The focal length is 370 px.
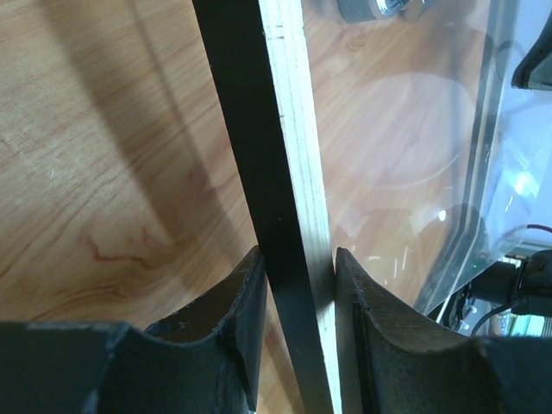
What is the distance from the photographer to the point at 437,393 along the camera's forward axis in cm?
4.1

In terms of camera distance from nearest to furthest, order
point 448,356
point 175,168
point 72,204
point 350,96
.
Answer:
point 448,356 < point 72,204 < point 175,168 < point 350,96

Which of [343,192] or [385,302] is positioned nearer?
[385,302]

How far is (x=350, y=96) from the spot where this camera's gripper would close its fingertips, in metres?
0.113

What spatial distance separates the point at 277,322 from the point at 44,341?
0.164m

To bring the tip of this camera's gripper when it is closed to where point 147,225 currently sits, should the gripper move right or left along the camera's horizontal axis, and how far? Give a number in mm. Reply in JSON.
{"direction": "left", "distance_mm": 53}

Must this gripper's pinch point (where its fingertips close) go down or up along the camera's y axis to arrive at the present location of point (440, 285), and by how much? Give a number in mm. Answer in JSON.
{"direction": "down", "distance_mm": 71}

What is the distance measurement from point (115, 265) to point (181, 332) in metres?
0.059

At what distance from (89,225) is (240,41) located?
6.8 cm

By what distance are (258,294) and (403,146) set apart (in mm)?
232

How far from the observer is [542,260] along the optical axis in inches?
18.56

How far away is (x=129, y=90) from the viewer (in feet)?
0.380

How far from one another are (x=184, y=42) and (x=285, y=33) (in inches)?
2.12

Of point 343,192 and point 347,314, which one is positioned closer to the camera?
point 347,314

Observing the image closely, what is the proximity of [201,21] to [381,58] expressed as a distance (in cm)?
18.6

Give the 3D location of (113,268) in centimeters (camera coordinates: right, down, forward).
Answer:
(-5.0, 1.9, 12.0)

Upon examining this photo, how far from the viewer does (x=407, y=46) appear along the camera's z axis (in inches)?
10.62

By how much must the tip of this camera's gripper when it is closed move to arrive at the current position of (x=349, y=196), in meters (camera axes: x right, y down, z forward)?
(0.036, -0.026, 0.083)

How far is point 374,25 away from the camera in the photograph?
22.7cm

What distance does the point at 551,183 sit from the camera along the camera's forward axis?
684 millimetres

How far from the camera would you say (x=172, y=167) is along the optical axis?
13.1 centimetres

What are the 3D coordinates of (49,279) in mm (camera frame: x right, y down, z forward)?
(-62, 20, 106)

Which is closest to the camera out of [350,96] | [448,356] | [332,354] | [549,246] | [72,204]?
[448,356]

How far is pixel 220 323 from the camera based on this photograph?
77 millimetres

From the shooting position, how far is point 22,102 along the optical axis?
0.096 m

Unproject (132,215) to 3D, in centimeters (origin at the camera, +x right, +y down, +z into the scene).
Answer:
(-4.5, 0.3, 12.2)

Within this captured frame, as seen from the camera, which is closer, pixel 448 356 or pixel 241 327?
pixel 448 356
